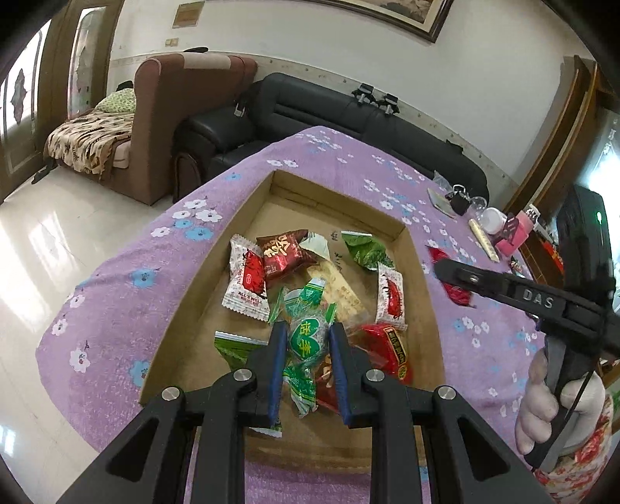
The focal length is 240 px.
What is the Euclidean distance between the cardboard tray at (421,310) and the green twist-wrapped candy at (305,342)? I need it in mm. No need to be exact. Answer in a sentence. Measured point to point, the cardboard tray at (421,310) and the green twist-wrapped candy at (305,342) are 170 mm apart.
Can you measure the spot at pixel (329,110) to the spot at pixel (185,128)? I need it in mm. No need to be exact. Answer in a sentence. The spot at pixel (329,110) and the spot at pixel (185,128) sit about 903 mm from each other.
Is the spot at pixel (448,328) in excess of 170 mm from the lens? yes
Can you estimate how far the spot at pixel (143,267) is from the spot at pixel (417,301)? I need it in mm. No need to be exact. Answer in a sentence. The Euclidean distance from the spot at pixel (417,301) to the spot at pixel (143,267) measures 277 mm.
